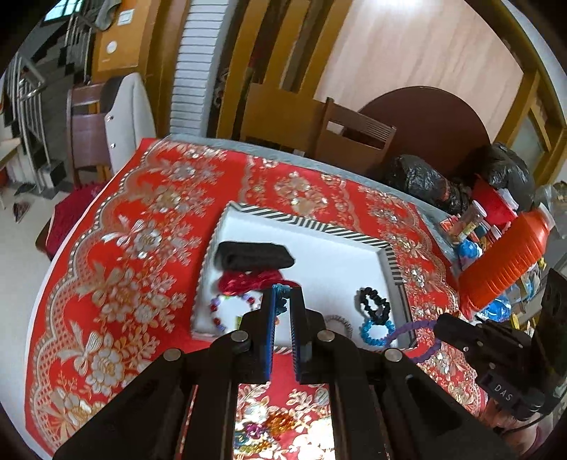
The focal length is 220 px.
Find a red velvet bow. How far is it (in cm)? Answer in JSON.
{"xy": [233, 283], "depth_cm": 27.6}
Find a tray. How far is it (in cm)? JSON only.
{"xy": [337, 261], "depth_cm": 38.8}
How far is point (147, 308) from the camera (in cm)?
23.5
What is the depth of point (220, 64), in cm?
84.1
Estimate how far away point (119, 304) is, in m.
0.22
